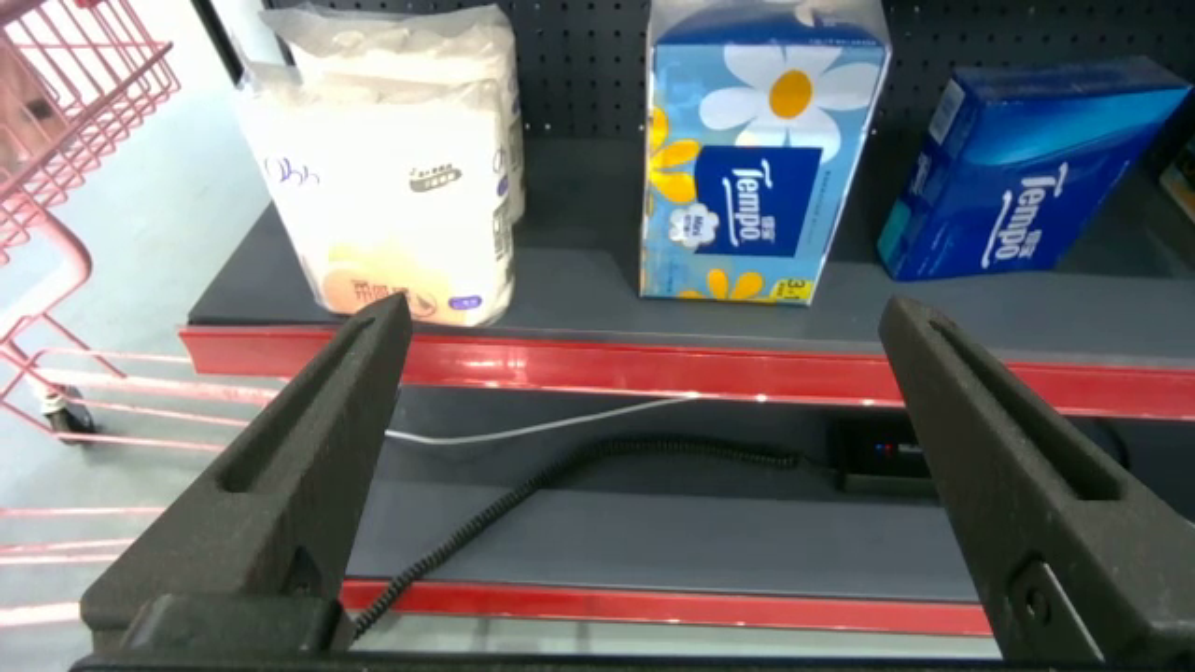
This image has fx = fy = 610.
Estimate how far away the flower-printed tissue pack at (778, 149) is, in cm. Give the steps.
Physical size ≈ 13.1 cm
Edge pixels: (648, 145), (859, 152)
Size in the image = √((859 − 648)² + (152 − 145)²) = 211 px
Distance = focal length × physical size / size in the image = 610 × 13.1 / 211 = 37.9 cm
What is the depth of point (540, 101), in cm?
62.0
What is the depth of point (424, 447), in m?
0.866
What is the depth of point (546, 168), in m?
0.602
